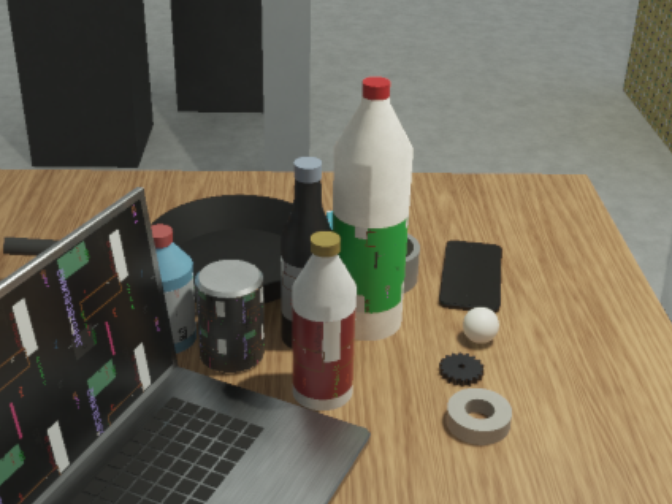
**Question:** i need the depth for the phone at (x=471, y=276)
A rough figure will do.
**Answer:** 123 cm

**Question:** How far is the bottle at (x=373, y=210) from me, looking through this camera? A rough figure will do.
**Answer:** 103 cm

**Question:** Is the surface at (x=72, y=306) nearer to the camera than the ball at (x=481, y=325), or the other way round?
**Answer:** the surface at (x=72, y=306)

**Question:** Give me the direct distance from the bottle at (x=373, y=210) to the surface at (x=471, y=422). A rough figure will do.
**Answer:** 25 cm

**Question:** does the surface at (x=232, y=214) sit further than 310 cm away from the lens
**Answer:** no

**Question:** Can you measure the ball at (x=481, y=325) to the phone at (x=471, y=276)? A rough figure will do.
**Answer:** 15 cm

